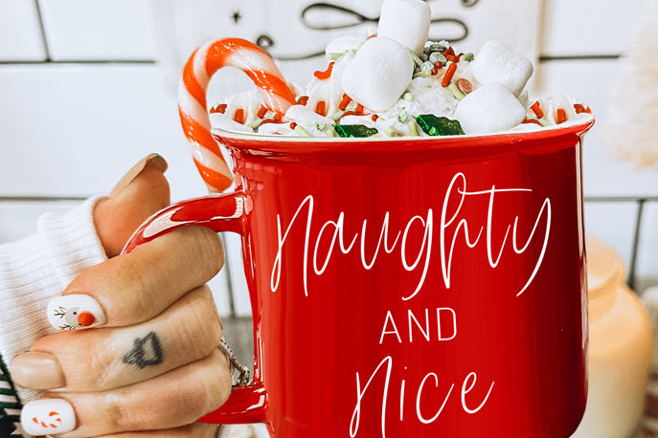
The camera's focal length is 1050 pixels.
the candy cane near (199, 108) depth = 0.309 m.
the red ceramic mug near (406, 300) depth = 0.260 m.
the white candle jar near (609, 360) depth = 0.431 m.
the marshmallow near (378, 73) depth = 0.265 m.
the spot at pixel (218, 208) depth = 0.281 m.
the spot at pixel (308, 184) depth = 0.257 m.
